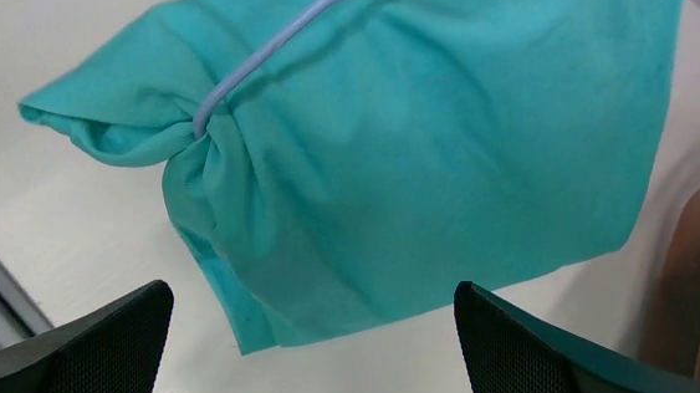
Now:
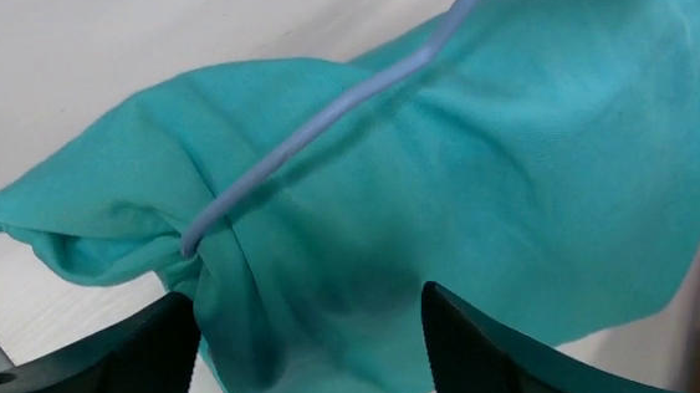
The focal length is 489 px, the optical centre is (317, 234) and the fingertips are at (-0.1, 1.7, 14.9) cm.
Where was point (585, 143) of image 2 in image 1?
[532, 63]
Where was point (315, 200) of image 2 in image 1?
[300, 96]
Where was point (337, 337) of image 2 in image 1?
[322, 232]
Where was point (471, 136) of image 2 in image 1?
[431, 49]
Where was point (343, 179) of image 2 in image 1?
[323, 79]
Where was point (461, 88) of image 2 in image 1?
[421, 7]
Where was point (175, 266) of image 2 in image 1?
[188, 149]
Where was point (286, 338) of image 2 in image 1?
[279, 221]
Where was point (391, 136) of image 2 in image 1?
[362, 46]
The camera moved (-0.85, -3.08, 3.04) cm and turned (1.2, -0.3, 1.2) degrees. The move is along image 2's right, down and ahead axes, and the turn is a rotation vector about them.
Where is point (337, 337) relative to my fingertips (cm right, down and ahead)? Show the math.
Same point in image 1: (322, 232)
Lens distortion: small
With the camera's turn undone = (322, 232) rotated by (-1.2, 0.3, -1.2) degrees = (325, 242)
Parallax in y = 242 − 337 = -95 px
Pixels from centre = 242 − 234 = 8 px
Depth = (focal length × move down − pixels from centre × move ahead) ÷ parallax = (489 × (-3.08) − 8 × 3.04) ÷ (-95) = (-1506.12 − 24.32) ÷ (-95) = -1530.44 ÷ (-95) = 16.1 cm
Right of the camera = (x − centre x) × depth ÷ focal length = (337 − 317) × 16.1 ÷ 489 = 0.7 cm
Down from the camera = (y − centre y) × depth ÷ focal length = (337 − 234) × 16.1 ÷ 489 = 3.4 cm
From the fingertips = (right, down, depth) − fingertips = (0.7, 3.4, 16.1) − (-0.1, 1.7, 14.9) = (0.8, 1.7, 1.2) cm
Would the fingertips close on that exact spot? no
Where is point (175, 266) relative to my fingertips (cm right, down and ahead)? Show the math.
Same point in image 1: (188, 149)
Lens distortion: small
With the camera's turn undone = (188, 149) rotated by (-1.2, 0.3, -1.2) degrees = (190, 162)
Parallax in y = 162 − 266 = -104 px
Pixels from centre = 162 − 234 = -72 px
Depth = (focal length × move down − pixels from centre × move ahead) ÷ parallax = (489 × (-3.08) − (-72) × 3.04) ÷ (-104) = (-1506.12 − (-218.88)) ÷ (-104) = -1287.24 ÷ (-104) = 12.4 cm
Right of the camera = (x − centre x) × depth ÷ focal length = (175 − 317) × 12.4 ÷ 489 = -3.6 cm
Down from the camera = (y − centre y) × depth ÷ focal length = (266 − 234) × 12.4 ÷ 489 = 0.8 cm
From the fingertips = (right, down, depth) − fingertips = (-3.6, 0.8, 12.4) − (-0.1, 1.7, 14.9) = (-3.5, -0.9, -2.5) cm
Would the fingertips close on that exact spot? no
